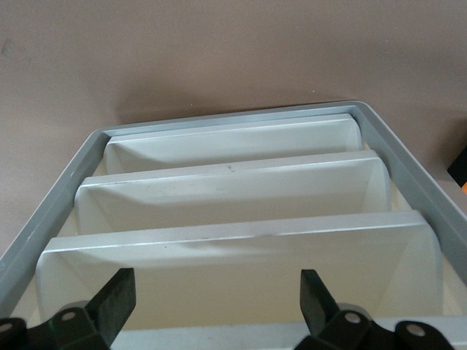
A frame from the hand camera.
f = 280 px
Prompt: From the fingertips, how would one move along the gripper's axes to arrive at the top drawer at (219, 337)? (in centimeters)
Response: 0 to the right; 1 down; 3 back

